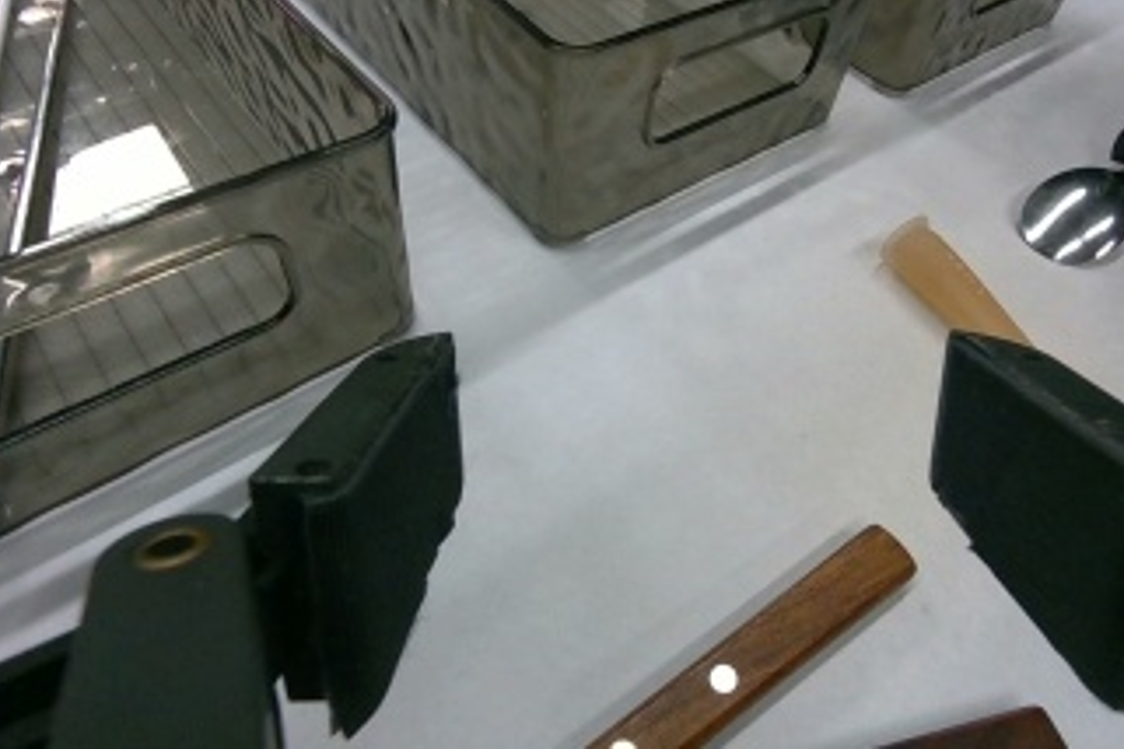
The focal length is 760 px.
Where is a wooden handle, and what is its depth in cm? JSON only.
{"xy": [782, 635], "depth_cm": 17.9}
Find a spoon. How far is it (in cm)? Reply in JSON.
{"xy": [1080, 208], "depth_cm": 29.8}
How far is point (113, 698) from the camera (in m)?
0.05
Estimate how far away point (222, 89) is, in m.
0.29
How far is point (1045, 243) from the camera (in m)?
0.29
